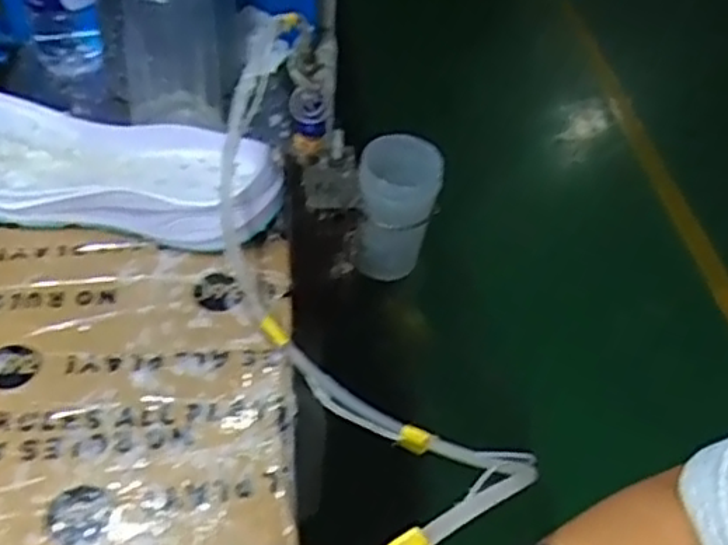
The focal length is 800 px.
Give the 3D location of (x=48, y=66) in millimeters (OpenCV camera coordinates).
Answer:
(-280, -183, 696)

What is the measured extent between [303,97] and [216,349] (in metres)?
0.23

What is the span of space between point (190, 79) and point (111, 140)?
0.07m

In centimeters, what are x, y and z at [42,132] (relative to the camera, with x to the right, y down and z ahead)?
(-24.3, -10.6, 59.5)

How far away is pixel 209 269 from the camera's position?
1.727 ft

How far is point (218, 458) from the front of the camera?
1.428 ft

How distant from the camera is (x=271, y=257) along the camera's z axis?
1.793 feet

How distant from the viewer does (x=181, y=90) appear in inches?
23.48

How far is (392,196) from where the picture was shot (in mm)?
714

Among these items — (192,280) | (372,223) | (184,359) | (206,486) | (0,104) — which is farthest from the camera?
(372,223)

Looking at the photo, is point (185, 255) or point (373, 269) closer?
point (185, 255)

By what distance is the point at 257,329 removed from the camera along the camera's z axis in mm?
500

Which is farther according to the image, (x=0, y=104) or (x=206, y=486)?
(x=0, y=104)

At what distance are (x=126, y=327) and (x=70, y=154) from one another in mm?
154

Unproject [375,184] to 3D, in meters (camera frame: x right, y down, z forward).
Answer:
(0.010, -0.078, 0.706)

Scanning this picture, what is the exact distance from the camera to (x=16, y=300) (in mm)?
505

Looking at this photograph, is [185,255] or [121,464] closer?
[121,464]

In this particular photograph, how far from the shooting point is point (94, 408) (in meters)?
0.45

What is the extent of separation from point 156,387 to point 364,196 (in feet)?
1.02

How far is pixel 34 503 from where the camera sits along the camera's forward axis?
40.9cm

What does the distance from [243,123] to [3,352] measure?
199 mm

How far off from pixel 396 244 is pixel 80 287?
324 millimetres

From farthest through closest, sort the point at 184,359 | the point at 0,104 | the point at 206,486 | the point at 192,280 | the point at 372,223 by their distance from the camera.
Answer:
the point at 372,223 > the point at 0,104 > the point at 192,280 > the point at 184,359 > the point at 206,486
